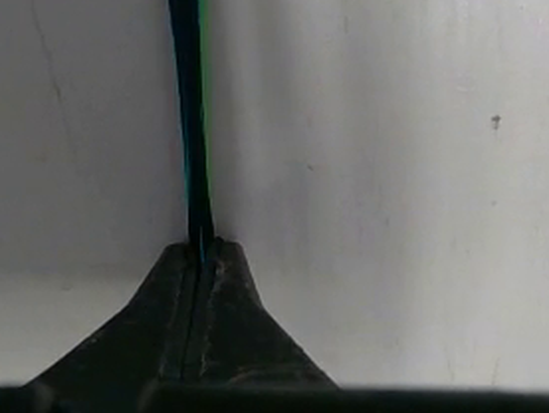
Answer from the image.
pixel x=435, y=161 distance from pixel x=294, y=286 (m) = 0.04
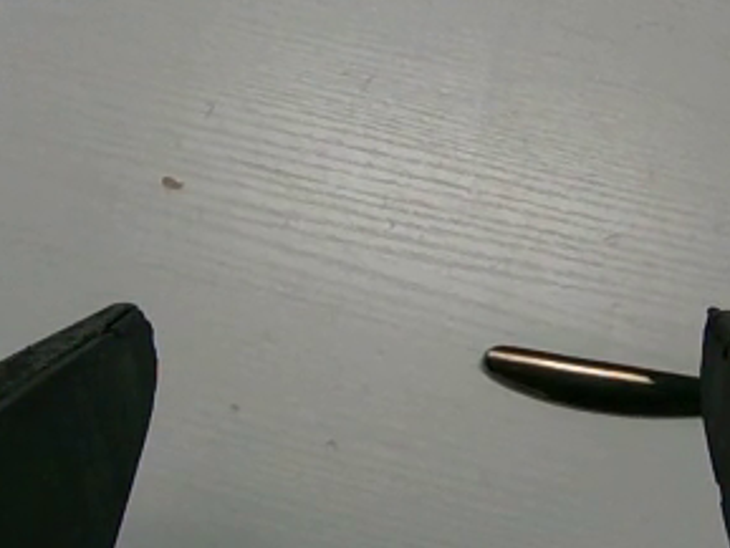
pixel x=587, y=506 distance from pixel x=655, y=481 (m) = 0.03
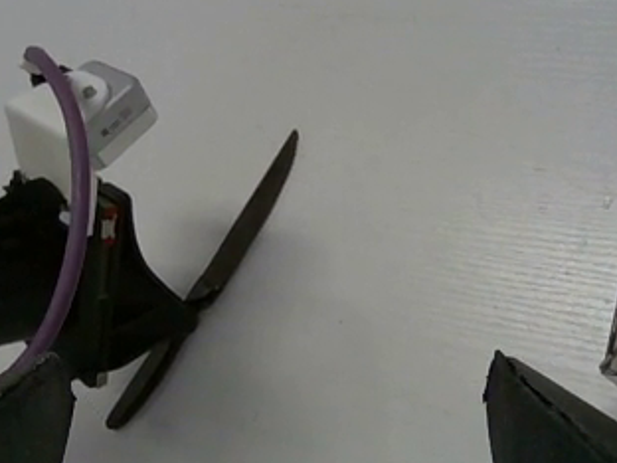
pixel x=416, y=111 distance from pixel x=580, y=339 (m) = 0.16
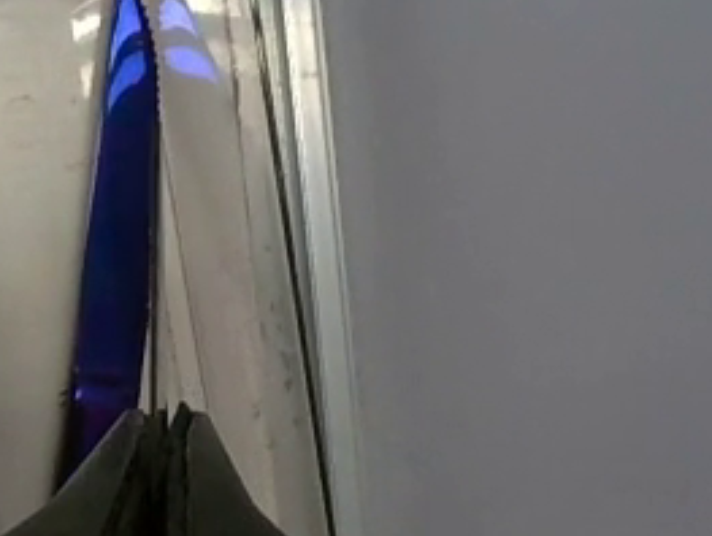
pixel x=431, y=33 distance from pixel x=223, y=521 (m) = 0.23
